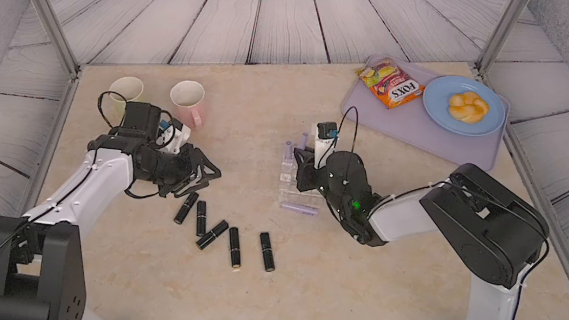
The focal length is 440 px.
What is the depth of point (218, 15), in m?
1.14
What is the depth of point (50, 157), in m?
1.06
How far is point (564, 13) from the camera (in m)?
0.96
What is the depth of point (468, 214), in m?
0.53
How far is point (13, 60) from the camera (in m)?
0.99
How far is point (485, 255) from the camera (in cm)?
49.7
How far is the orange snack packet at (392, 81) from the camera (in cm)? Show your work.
Physical span ~ 14.1 cm
Edge pixels: (375, 61), (409, 101)
Span in the image = sqrt((409 - 375)**2 + (101 - 61)**2) = 52 px
Distance = focal length * physical span / span in the image = 440 * 14.1 / 52 = 119.3 cm
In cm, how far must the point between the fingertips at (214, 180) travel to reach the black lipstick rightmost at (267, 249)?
17.8
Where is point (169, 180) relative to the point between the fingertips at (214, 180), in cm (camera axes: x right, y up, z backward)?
-7.2, 1.6, 9.0
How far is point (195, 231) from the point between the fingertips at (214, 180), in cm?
13.6
